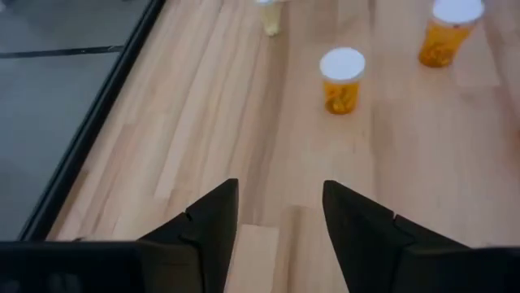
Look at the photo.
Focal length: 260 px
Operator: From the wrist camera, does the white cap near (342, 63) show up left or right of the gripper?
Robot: Right
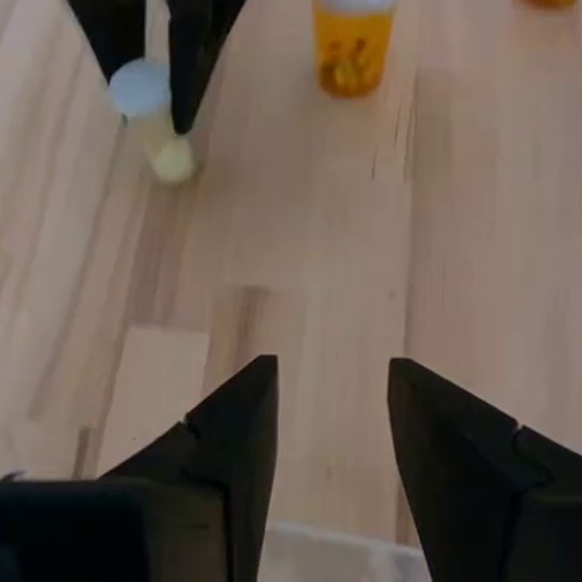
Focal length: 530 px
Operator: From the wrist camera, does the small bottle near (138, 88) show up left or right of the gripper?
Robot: Left
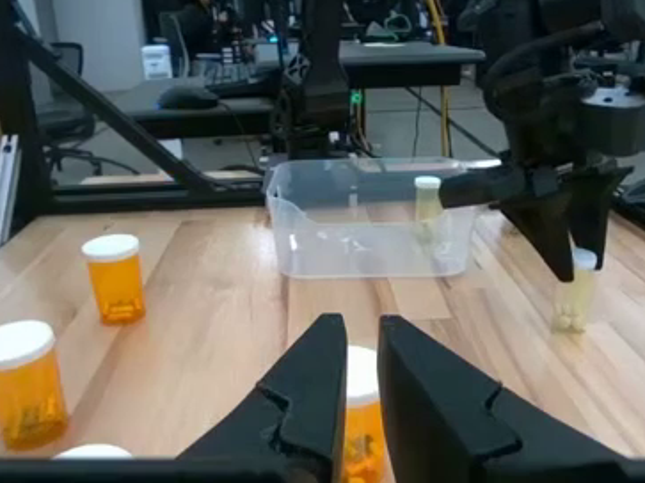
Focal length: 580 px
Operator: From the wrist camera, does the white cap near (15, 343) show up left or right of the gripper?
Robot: Left
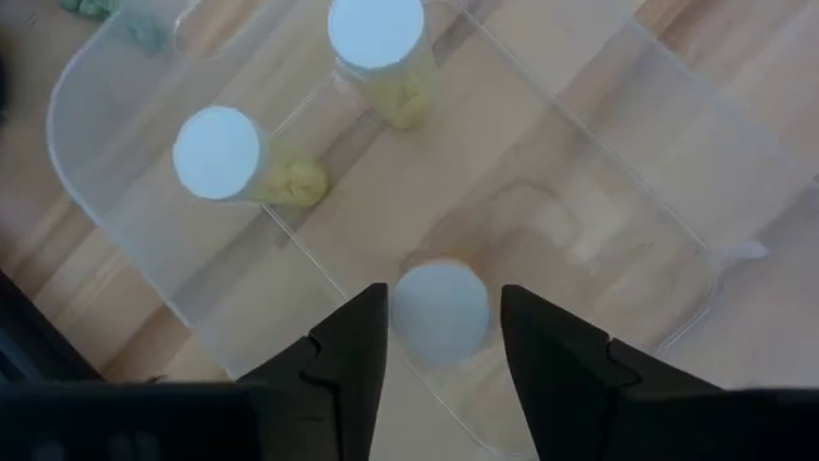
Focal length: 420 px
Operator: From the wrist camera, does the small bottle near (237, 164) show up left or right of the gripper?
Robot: Left
